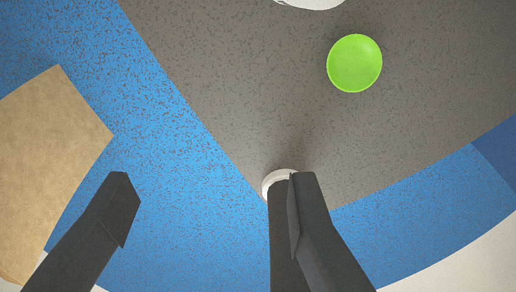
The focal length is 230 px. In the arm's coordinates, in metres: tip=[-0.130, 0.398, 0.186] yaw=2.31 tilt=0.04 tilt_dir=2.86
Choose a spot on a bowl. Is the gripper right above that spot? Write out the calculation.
Bowl: pixel (354, 63)
Where the gripper would land: (236, 49)
Error right in the image ≈ 0.179 m
Error up in the image ≈ -0.019 m
Image right, in the arm's axes = (cos(yaw), sin(yaw)) = (cos(2.31), sin(2.31)) = (-0.674, 0.739)
Image up, in the arm's axes = (-sin(yaw), cos(yaw)) = (-0.739, -0.674)
Move = error right × image right + error up × image up = 0.179 × (-0.674, 0.739) + (-0.019) × (-0.739, -0.674) = (-0.107, 0.145) m
Goal = tip + move = (-0.130, 0.398) + (-0.107, 0.145) = (-0.237, 0.543) m
Distance to move = √((-0.107)² + 0.145²) = 0.180 m
Lined up (within 0.02 m)? 0.180 ≥ 0.02, so no
